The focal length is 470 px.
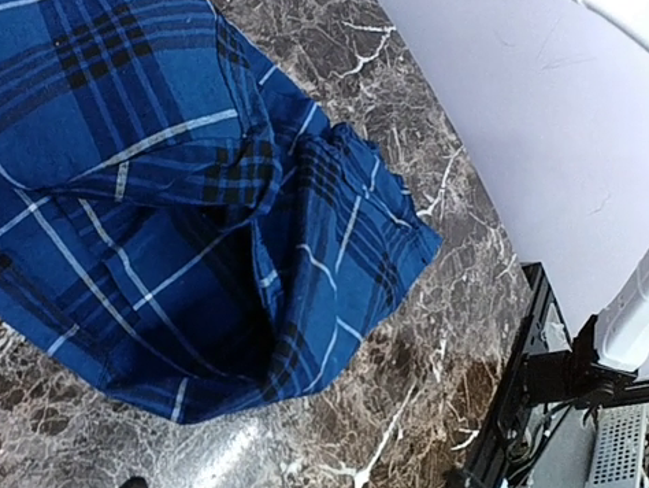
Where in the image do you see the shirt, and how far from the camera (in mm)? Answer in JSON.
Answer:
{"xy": [136, 180], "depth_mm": 177}

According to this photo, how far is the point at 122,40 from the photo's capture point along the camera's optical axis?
174mm

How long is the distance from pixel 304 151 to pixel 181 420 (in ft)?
0.584

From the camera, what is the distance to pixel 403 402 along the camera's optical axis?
37.5 centimetres

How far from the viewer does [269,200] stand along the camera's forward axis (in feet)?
0.672

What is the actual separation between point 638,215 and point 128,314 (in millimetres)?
654

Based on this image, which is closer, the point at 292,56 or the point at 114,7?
the point at 114,7

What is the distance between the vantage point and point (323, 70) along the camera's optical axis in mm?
415

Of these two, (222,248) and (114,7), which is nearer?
(114,7)

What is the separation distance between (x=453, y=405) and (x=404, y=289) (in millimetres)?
141

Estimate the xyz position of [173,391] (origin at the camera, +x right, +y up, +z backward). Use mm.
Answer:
(-68, -67, -198)

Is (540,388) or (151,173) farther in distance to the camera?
(540,388)

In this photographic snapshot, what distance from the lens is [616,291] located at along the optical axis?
25.45 inches

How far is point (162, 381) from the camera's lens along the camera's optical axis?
0.661ft

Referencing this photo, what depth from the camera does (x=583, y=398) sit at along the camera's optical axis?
17.56 inches

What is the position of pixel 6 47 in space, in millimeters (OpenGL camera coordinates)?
(-140, 89, -163)

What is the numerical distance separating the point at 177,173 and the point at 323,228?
0.345 feet

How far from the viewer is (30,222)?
20.0cm
